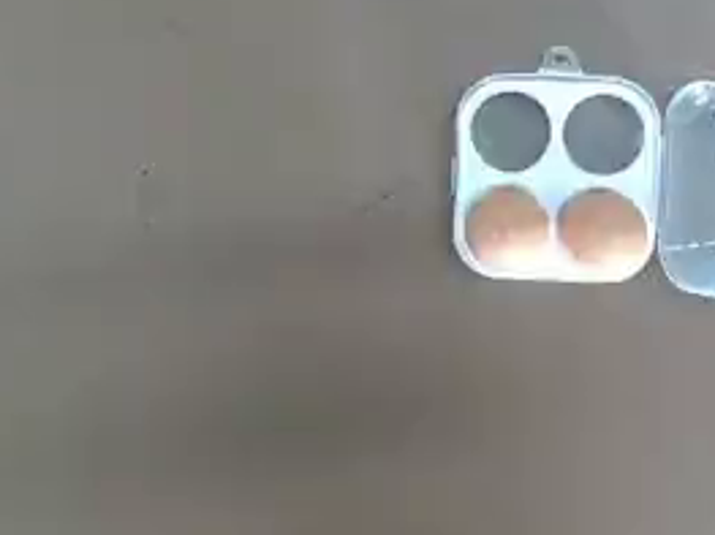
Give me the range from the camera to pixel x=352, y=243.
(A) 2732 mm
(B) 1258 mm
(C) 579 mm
(C)

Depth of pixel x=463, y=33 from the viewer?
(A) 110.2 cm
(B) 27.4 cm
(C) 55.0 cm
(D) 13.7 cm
(C)

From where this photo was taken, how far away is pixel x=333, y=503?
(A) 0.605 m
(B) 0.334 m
(A)

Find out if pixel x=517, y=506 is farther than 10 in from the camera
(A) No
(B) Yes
(B)

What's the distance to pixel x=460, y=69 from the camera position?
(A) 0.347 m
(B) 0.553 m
(B)

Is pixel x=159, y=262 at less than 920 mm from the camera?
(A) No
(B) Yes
(B)

